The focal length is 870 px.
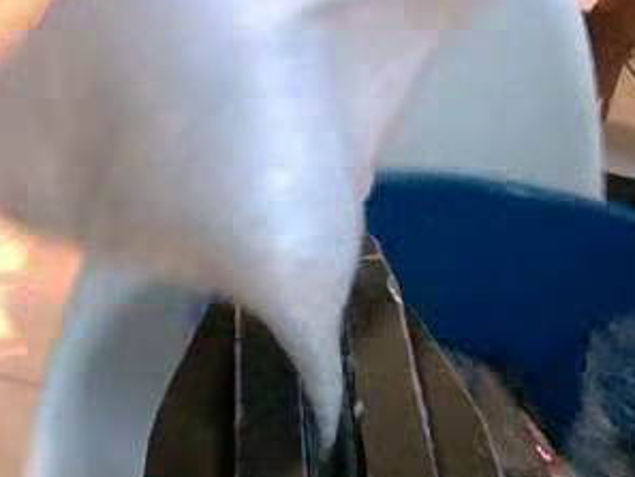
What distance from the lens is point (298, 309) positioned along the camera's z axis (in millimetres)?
74

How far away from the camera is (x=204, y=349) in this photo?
7.5cm

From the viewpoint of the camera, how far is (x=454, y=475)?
0.233ft

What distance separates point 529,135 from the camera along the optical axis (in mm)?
556

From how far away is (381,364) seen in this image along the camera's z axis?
0.248ft

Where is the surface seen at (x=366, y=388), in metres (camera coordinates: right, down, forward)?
(0.004, 0.012, 0.074)

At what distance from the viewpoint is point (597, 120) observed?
1.859 ft

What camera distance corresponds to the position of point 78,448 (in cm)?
50.9

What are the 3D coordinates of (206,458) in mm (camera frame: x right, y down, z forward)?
(-9, 17, 69)

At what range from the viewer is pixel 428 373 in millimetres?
77
